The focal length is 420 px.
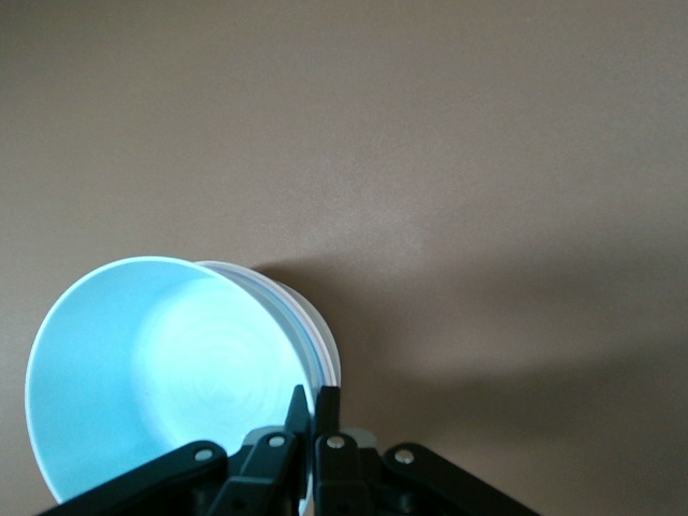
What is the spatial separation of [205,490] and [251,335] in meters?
0.093

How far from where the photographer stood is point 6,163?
0.279 meters

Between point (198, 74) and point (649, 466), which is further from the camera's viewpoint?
point (198, 74)

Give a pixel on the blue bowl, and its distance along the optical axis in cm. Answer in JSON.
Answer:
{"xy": [161, 376], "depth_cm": 19.7}

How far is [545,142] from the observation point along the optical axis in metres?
0.194

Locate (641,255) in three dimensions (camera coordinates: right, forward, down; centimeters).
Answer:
(13.2, 18.4, -0.2)

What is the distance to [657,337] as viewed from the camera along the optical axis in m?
0.183

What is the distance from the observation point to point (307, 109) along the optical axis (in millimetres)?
225

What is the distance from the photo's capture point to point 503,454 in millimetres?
200

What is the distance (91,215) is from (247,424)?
0.557 feet

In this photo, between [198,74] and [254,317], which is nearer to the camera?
[254,317]

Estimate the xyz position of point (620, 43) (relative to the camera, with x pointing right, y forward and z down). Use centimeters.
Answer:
(12.3, 18.5, -9.7)

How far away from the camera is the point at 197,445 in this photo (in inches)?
4.40

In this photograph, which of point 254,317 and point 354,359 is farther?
point 354,359

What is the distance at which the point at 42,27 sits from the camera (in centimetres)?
27.1

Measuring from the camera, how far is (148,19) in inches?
9.85

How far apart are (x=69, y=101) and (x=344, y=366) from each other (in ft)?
0.796

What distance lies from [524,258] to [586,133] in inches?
2.49
